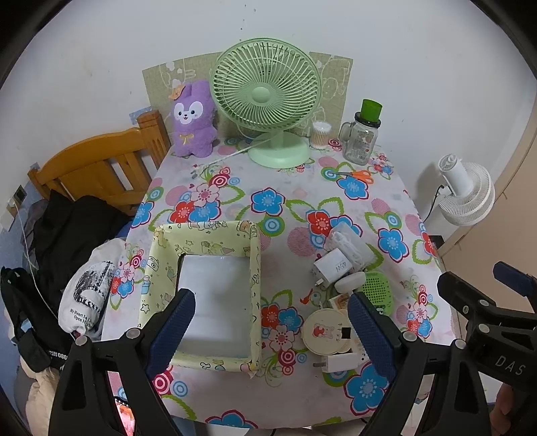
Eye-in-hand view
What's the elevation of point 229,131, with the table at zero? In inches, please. 0.9
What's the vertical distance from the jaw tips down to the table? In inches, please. 8.0
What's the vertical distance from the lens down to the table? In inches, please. 13.1
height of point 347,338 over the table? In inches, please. 1.1
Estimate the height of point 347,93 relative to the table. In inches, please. 6.6
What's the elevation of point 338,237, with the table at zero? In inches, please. 1.4
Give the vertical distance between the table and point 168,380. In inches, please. 0.0
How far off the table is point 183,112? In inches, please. 5.5
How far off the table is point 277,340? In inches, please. 0.0
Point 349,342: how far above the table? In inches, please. 1.1
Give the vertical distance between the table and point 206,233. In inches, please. 3.2
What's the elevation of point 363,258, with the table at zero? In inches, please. 1.8
